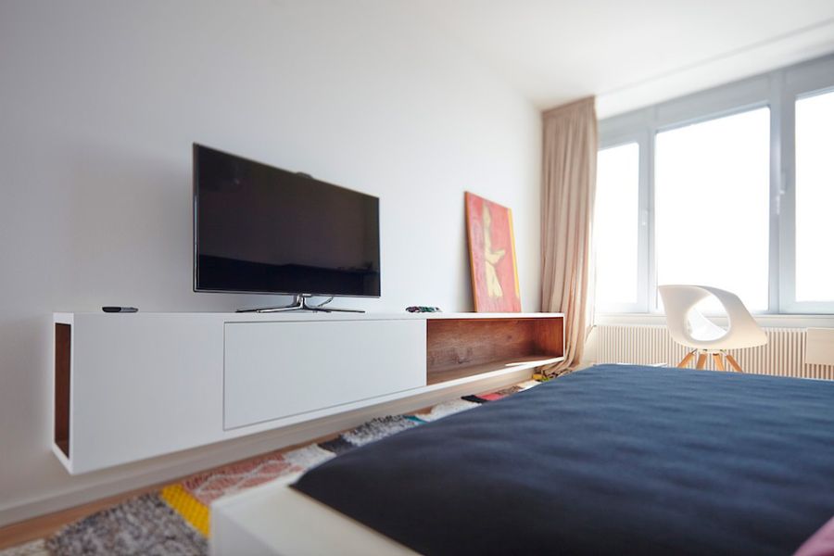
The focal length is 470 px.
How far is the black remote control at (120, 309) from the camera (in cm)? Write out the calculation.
Opposite edges: (101, 309), (138, 309)
Actual size across the view ≈ 11.5 cm
Apparent size = 138 - 101 = 37 px
Distance = focal length * actual size / apparent size = 470 * 11.5 / 37 = 146.1 cm
